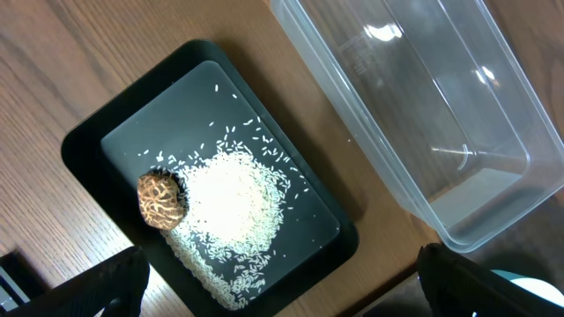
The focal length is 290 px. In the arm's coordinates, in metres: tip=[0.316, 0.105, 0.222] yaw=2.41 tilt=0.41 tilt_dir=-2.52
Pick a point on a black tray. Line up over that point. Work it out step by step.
Black tray: at (107, 161)
Going straight down, the gripper lands at: (264, 177)
Offset right in the image: about -0.173 m
Offset up in the image: about 0.018 m
Image right, in the arm's axes = (cos(yaw), sin(yaw)) = (cos(2.41), sin(2.41)) = (-0.744, 0.668)
Image up, in the arm's axes = (-sin(yaw), cos(yaw)) = (-0.668, -0.744)
Move = offset right * image right + offset up * image up = -0.173 * (-0.744, 0.668) + 0.018 * (-0.668, -0.744) = (0.117, -0.129) m
Target = tip + move = (0.316, 0.105) + (0.117, -0.129) = (0.433, -0.024) m
Distance to move = sqrt(0.117^2 + (-0.129)^2) = 0.174 m
Lined up before the move (within 0.02 m)? 0.174 >= 0.02, so no
